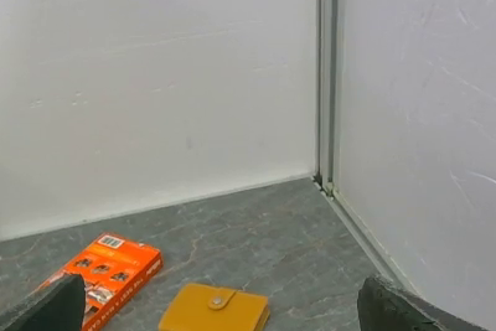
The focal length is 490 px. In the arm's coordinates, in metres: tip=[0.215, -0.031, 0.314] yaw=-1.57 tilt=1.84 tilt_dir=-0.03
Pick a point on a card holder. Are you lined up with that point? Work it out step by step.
Card holder: pixel (221, 319)
Where the gripper would land if lowered vertically: below the image
Gap right in the image ≈ -0.030 m
Gap up in the image ≈ 0.263 m
Image right, in the arm's axes = (cos(yaw), sin(yaw)) = (cos(-1.57), sin(-1.57)) = (0.001, -1.000)
Image up, in the arm's axes = (-sin(yaw), cos(yaw)) = (1.000, 0.001)
Move = gap right × image right + gap up × image up = -0.030 × (0.001, -1.000) + 0.263 × (1.000, 0.001) = (0.263, 0.030) m
Goal = tip + move = (0.215, -0.031) + (0.263, 0.030) = (0.478, -0.001) m
Distance to move = √(0.263² + 0.030²) = 0.265 m
Lined up (within 0.02 m)? 0.265 ≥ 0.02, so no
